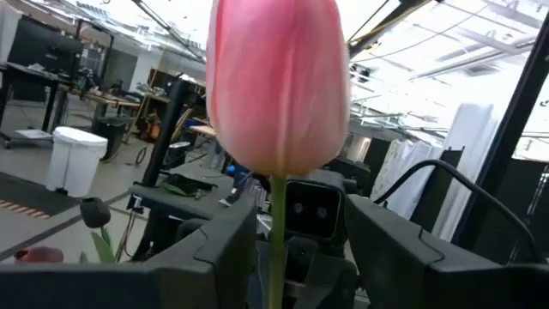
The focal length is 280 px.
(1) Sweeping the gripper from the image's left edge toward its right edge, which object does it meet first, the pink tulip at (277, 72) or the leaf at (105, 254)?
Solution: The leaf
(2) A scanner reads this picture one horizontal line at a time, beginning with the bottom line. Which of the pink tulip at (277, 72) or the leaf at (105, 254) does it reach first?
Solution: The leaf
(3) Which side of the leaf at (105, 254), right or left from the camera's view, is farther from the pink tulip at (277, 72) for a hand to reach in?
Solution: Left
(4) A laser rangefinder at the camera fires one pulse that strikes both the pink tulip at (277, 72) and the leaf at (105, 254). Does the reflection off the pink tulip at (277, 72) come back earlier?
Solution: Yes
